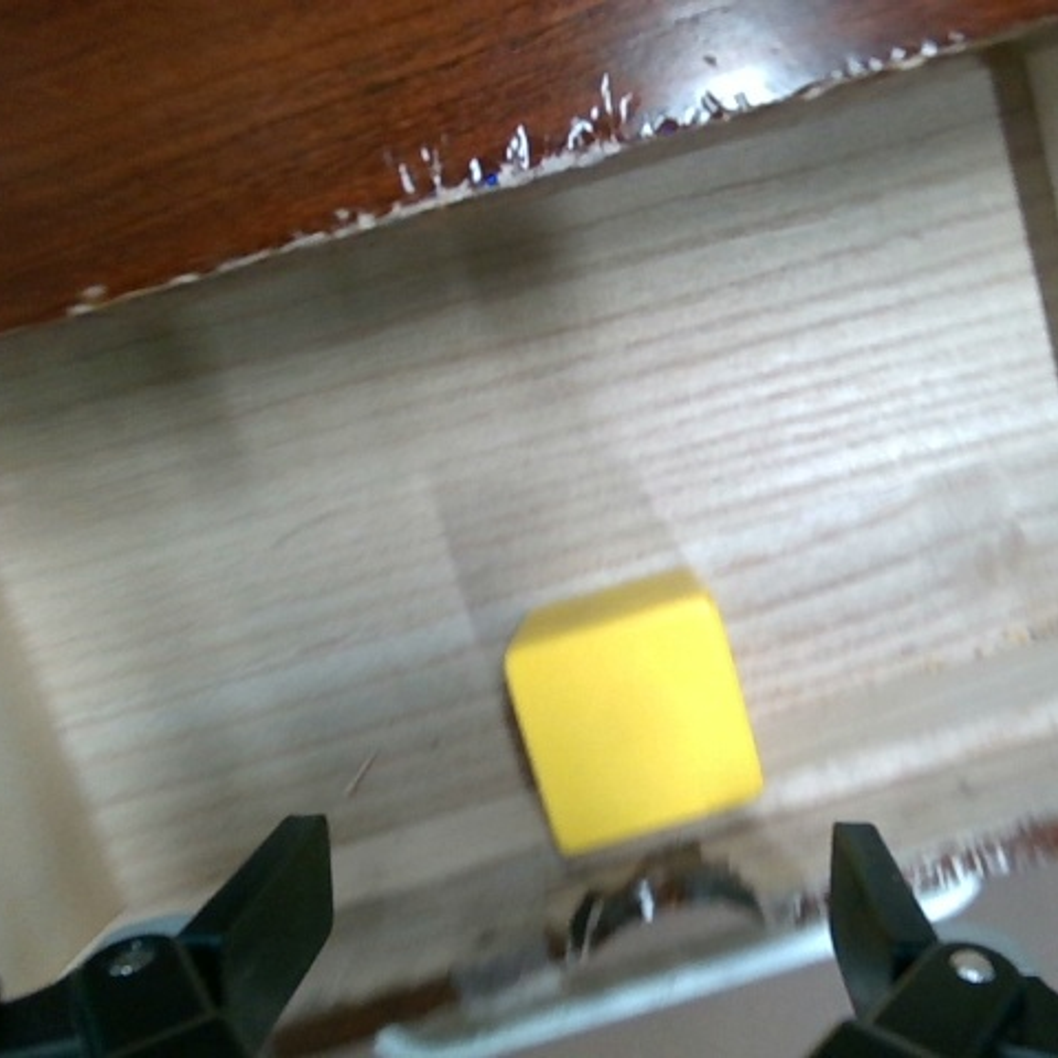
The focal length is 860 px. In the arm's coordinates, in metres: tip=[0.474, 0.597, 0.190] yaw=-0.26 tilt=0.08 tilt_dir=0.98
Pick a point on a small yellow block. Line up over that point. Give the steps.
Small yellow block: pixel (622, 673)
Spot straight below the gripper: (592, 791)
Gap right in the picture ≈ 0.007 m
Gap up in the picture ≈ 0.028 m
Picture right, in the arm's axes = (cos(yaw), sin(yaw)) = (cos(-0.26), sin(-0.26)) = (0.966, -0.257)
Picture up, in the arm's axes = (-sin(yaw), cos(yaw)) = (0.257, 0.966)
Move = gap right · picture right + gap up · picture up = 0.007 · (0.966, -0.257) + 0.028 · (0.257, 0.966) = (0.014, 0.025) m
New position = tip + move = (0.474, 0.597) + (0.014, 0.025) = (0.488, 0.622) m
Distance to move = √(0.014² + 0.025²) = 0.029 m
Lined up before moving (within 0.02 m)? 0.029 ≥ 0.02, so no
